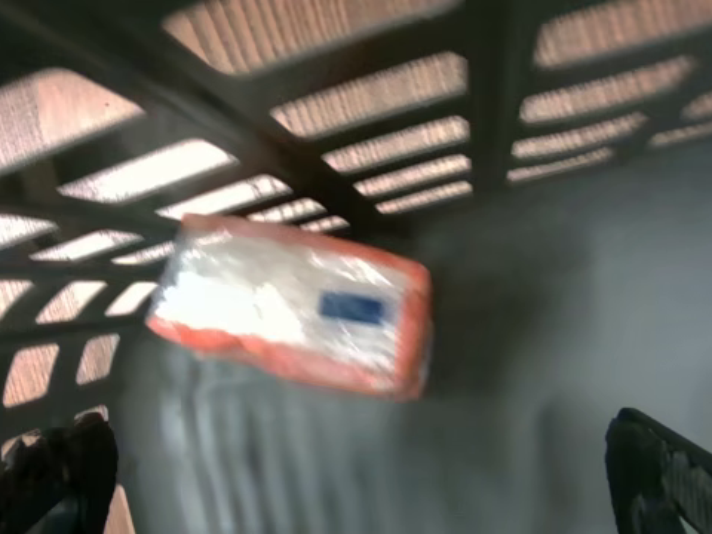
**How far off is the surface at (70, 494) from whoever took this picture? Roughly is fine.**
Maybe 8 cm.

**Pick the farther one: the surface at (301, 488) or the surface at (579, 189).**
I think the surface at (301, 488).

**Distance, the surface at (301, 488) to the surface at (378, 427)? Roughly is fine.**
My estimate is 5 cm.

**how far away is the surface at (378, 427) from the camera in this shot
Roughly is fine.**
Approximately 20 cm.

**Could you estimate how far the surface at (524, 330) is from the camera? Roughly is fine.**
Estimated at 18 cm.

